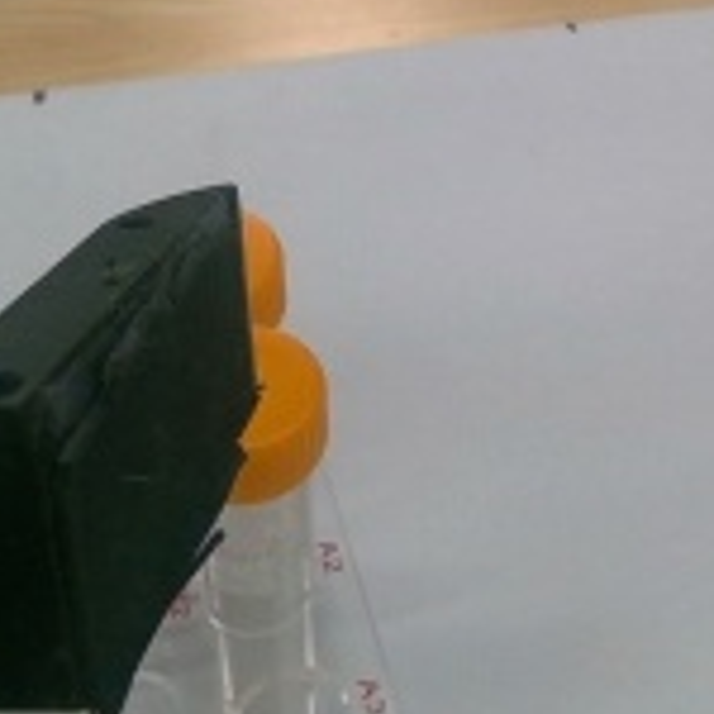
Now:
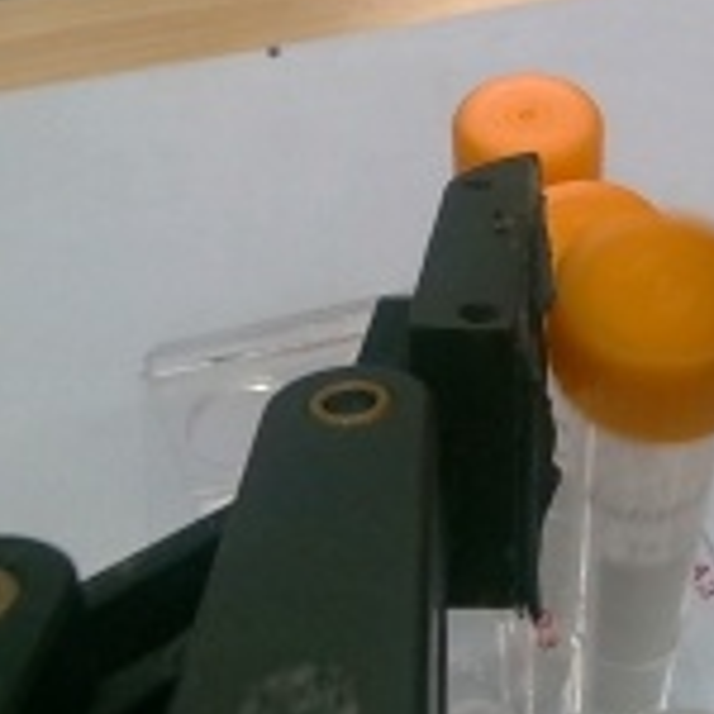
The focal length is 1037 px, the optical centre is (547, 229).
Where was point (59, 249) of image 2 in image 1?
out of view
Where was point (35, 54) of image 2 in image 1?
out of view
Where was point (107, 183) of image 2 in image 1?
out of view
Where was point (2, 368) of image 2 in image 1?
out of view
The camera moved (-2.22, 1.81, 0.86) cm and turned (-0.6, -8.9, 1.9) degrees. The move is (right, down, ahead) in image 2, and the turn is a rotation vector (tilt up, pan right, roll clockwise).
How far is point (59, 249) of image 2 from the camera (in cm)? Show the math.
Match in image 1: out of view, so can't triangulate
Depth by eye ~ 29.1 cm
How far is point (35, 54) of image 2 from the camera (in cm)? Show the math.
Match in image 1: out of view, so can't triangulate
Depth by eye ~ 39.4 cm
